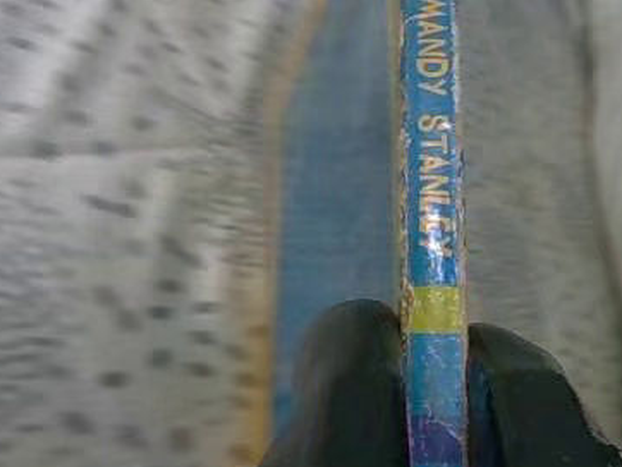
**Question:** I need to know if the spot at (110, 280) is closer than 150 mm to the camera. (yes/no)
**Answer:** No

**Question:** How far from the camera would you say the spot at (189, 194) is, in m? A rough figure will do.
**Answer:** 0.27 m

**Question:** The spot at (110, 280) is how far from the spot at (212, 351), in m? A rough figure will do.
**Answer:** 0.04 m

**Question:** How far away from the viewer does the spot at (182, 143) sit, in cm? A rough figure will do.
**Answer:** 28 cm

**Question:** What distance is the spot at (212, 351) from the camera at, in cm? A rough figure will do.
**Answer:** 24 cm

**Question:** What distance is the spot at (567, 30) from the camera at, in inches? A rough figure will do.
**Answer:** 25 in

